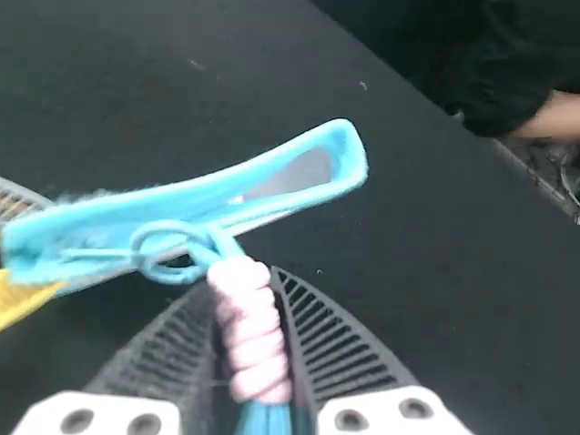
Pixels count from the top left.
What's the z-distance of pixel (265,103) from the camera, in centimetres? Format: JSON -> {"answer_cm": 41.6}
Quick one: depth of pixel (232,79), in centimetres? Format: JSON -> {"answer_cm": 42.0}
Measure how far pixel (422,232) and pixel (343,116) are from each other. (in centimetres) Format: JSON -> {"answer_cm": 14.5}
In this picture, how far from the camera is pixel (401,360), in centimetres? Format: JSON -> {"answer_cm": 33.1}
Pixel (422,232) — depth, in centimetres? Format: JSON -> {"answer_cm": 39.0}
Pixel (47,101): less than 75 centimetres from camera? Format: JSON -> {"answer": true}
